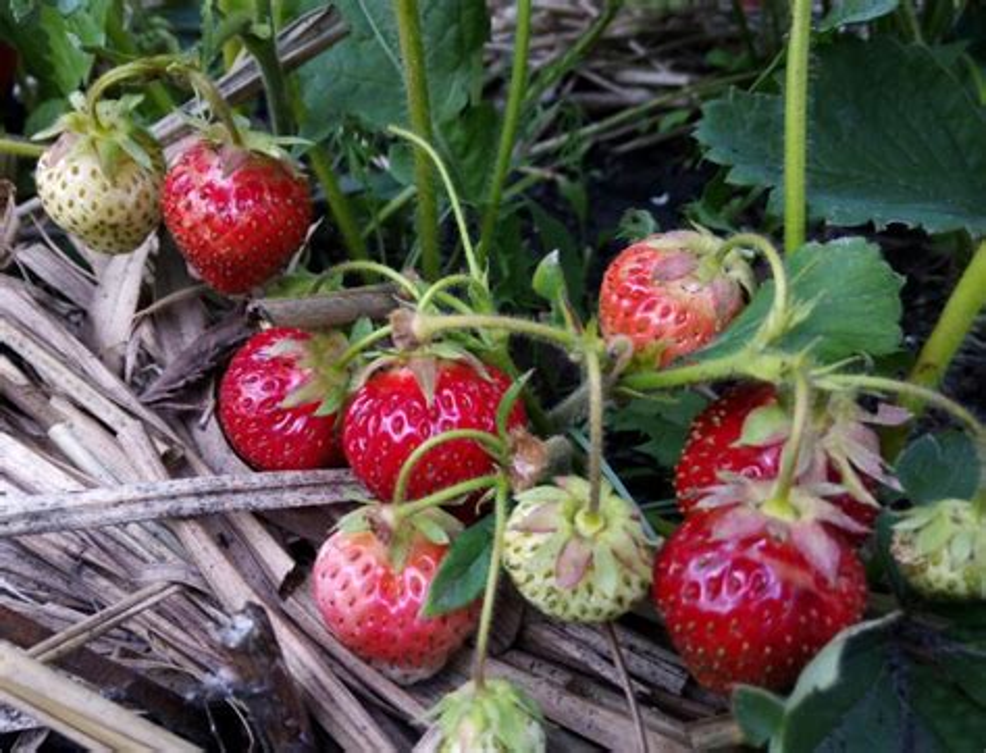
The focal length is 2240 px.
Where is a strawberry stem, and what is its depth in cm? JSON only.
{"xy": [491, 583], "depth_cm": 32.3}
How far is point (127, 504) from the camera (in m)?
0.37
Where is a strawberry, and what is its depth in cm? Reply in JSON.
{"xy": [762, 446], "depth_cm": 33.0}
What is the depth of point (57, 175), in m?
0.39
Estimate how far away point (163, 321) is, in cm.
42.2
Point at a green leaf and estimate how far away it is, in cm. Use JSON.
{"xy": [833, 304], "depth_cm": 34.2}
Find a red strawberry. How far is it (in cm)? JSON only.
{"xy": [754, 595], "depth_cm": 30.8}
